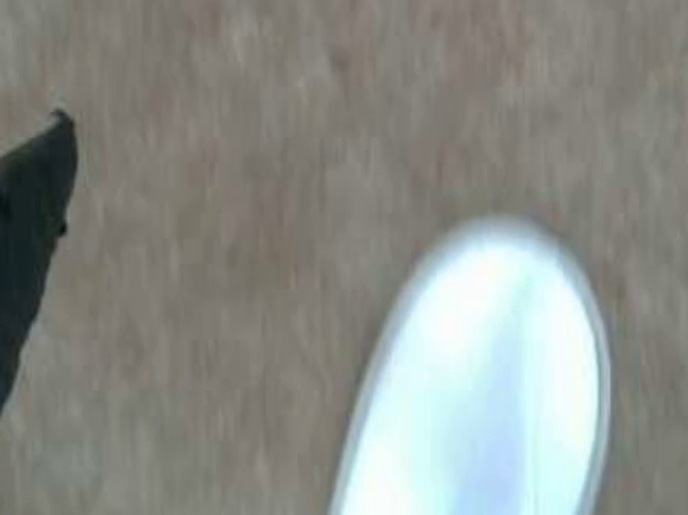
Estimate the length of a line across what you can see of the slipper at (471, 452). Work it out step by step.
Real size ≈ 11.7 cm
Endpoints: (353, 419), (598, 489)
Size in the image = √((598 - 353)² + (489 - 419)²) = 255 px
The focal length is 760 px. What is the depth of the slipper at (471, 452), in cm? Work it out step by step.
Distance = focal length × real size / size in the image = 760 × 11.7 / 255 = 34.9 cm
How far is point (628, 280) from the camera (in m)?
0.39
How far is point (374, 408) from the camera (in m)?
0.35
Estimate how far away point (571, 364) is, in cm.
35.0
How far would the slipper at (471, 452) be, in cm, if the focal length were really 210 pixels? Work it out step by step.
Distance = focal length × real size / size in the image = 210 × 11.7 / 255 = 9.6 cm
